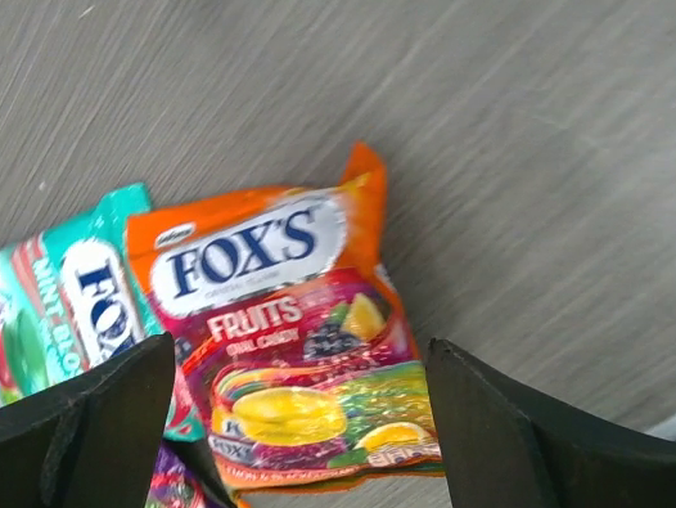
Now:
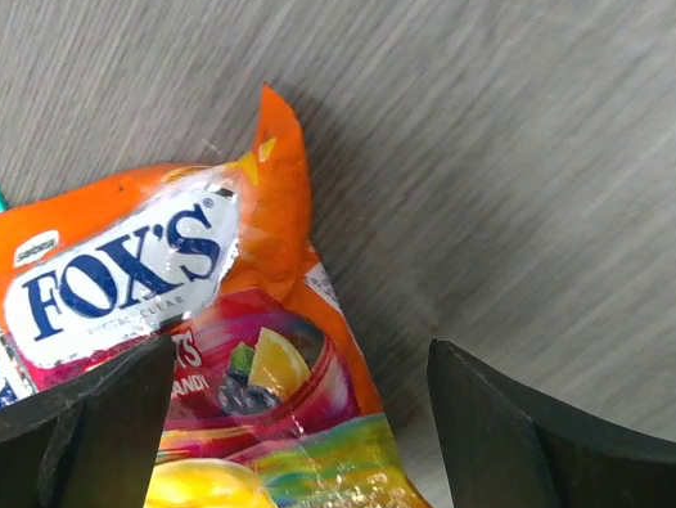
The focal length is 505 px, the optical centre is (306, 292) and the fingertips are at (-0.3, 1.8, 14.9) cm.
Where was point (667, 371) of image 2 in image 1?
[610, 357]
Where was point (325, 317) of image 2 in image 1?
[389, 295]
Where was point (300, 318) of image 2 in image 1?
[377, 291]
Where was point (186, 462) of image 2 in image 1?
[279, 389]
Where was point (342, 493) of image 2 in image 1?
[394, 409]
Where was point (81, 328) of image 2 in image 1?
[209, 290]
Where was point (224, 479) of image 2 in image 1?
[306, 401]
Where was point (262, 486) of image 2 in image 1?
[337, 404]
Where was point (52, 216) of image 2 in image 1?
[188, 214]
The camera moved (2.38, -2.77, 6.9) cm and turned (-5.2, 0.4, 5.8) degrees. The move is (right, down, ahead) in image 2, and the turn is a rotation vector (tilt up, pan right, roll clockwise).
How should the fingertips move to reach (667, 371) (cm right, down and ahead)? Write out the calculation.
Match in image 1: (610, 357)
Lens distortion: small
Without the rotation = (610, 357) rotated by (5.2, -0.4, -5.8) degrees = (606, 280)
Parallax in y = 280 - 371 = -91 px
Pixels from centre = 280 - 292 = -12 px
Depth = (focal length × move down - pixels from centre × move ahead) / parallax = (505 × (-2.77) - (-12) × 6.9) / (-91) = (-1398.85 - (-82.8)) / (-91) = -1316.05 / (-91) = 14.5 cm
Right of the camera = (x - centre x) × depth / focal length = (667 - 306) × 14.5 / 505 = 10.4 cm
Down from the camera = (y - centre y) × depth / focal length = (371 - 292) × 14.5 / 505 = 2.3 cm
From the fingertips = (right, down, depth) - fingertips = (10.4, 2.3, 14.5) - (-0.3, 1.8, 14.9) = (10.7, 0.5, -0.4) cm
Between the fingers? no
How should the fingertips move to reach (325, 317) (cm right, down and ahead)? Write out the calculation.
Match in image 1: (389, 295)
Lens distortion: small
Without the rotation = (389, 295) rotated by (5.2, -0.4, -5.8) degrees = (383, 241)
Parallax in y = 241 - 317 = -76 px
Pixels from centre = 241 - 292 = -51 px
Depth = (focal length × move down - pixels from centre × move ahead) / parallax = (505 × (-2.77) - (-51) × 6.9) / (-76) = (-1398.85 - (-351.9)) / (-76) = -1046.95 / (-76) = 13.8 cm
Right of the camera = (x - centre x) × depth / focal length = (325 - 306) × 13.8 / 505 = 0.5 cm
Down from the camera = (y - centre y) × depth / focal length = (317 - 292) × 13.8 / 505 = 0.7 cm
From the fingertips = (right, down, depth) - fingertips = (0.5, 0.7, 13.8) - (-0.3, 1.8, 14.9) = (0.8, -1.1, -1.1) cm
Between the fingers? maybe
